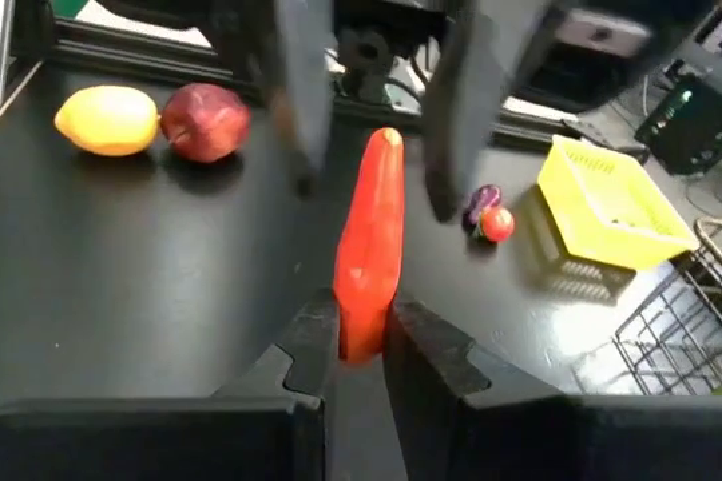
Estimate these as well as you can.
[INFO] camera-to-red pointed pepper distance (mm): 89
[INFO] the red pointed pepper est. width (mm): 13
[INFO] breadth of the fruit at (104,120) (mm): 54
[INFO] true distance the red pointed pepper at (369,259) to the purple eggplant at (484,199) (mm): 379
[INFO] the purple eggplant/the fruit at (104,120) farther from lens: purple eggplant
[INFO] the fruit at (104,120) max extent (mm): 78
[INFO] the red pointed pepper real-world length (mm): 49
